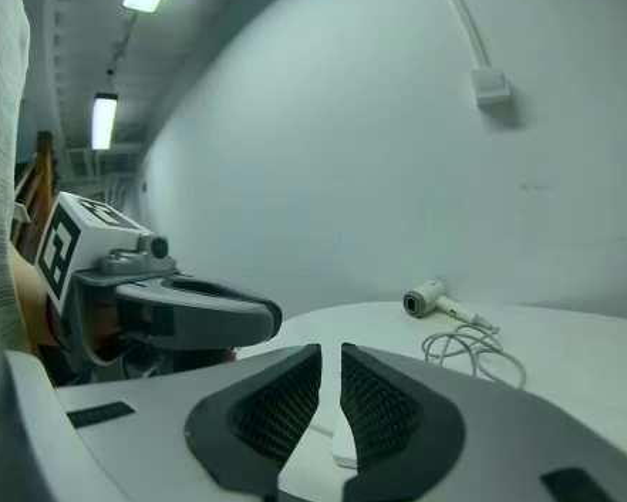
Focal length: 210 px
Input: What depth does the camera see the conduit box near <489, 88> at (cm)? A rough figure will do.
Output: 32 cm
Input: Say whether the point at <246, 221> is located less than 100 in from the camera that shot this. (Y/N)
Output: Y
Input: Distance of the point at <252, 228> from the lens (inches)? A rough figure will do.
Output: 41 in
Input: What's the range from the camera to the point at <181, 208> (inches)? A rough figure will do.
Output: 64 in
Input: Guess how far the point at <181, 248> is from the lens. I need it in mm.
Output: 1795 mm
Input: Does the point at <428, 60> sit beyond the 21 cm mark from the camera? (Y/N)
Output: Y
